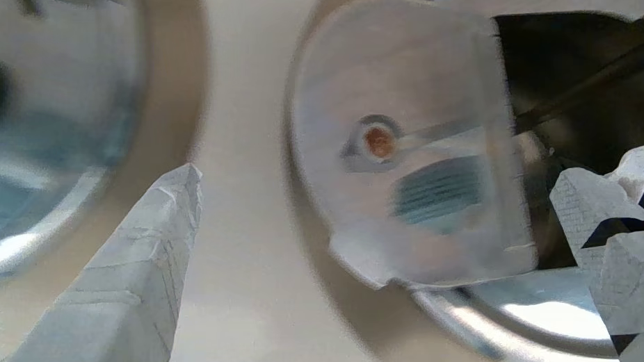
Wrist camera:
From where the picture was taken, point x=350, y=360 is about 223 millimetres away.
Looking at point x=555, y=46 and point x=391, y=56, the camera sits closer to point x=391, y=56.
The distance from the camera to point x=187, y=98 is 245 millimetres.
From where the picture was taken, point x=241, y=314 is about 223 millimetres away.
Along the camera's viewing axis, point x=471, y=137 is 216 millimetres out.
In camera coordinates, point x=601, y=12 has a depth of 246 millimetres.
